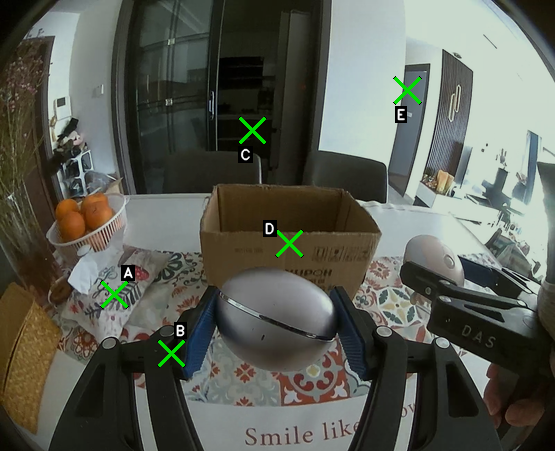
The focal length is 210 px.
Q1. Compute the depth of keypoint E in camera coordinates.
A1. Approximately 2429 mm.

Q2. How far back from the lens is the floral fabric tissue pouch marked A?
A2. I'd estimate 253 mm.

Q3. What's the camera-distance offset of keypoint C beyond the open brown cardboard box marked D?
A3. By about 2730 mm.

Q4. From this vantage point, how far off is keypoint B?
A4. Maybe 64 mm.

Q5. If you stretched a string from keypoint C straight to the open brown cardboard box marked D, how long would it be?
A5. Roughly 3200 mm.

